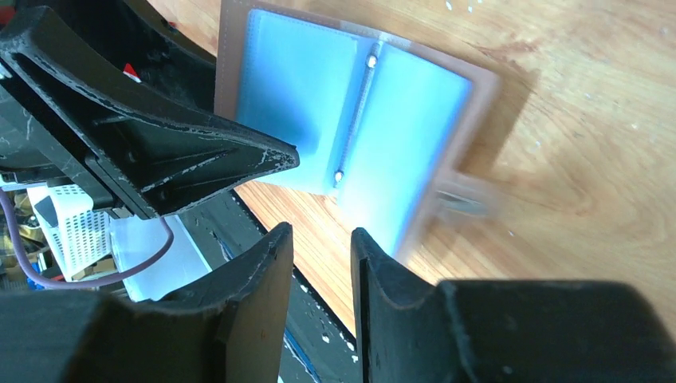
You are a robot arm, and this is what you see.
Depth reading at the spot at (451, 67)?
The spot at (451, 67) sits about 15.6 centimeters away.

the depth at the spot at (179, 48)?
It's 17.2 centimeters away.

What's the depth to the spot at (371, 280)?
I'd say 8.8 centimeters.

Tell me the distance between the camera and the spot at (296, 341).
The depth is 30.4 centimeters.

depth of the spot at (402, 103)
Estimated at 16.8 centimeters.

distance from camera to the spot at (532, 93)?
The camera is 13.7 centimeters from the spot at (532, 93).

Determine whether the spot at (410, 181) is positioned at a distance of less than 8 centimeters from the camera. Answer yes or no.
no

